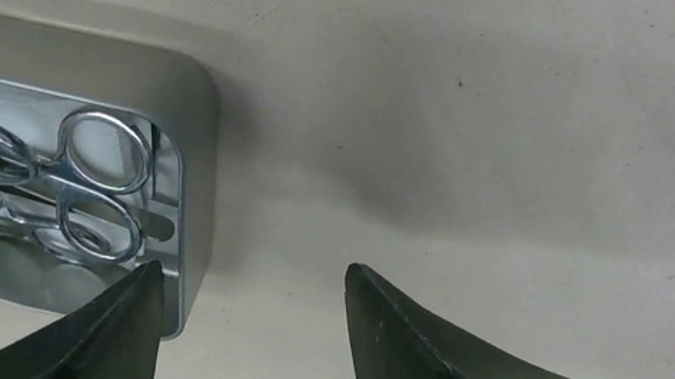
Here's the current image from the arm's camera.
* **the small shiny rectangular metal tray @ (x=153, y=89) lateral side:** Left.
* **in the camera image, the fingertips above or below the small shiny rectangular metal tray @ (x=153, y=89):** Below.
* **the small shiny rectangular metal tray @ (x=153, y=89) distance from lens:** 13 centimeters.
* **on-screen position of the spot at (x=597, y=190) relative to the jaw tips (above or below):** Above.
